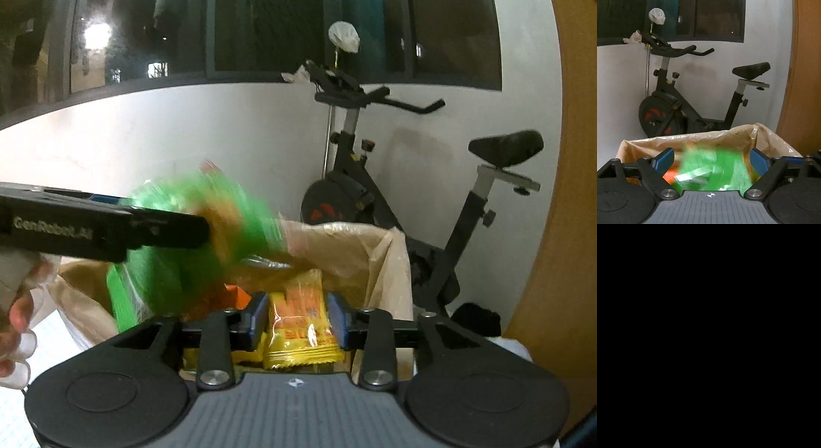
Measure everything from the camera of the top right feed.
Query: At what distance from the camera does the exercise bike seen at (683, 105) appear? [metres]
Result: Around 1.08m
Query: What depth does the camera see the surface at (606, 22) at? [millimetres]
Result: Around 788mm
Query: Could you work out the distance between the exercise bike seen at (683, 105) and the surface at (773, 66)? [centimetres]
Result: Around 75cm
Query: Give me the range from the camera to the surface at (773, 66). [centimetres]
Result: Around 103cm
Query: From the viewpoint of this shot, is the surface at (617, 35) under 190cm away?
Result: Yes
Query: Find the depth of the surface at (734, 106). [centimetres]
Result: Around 87cm
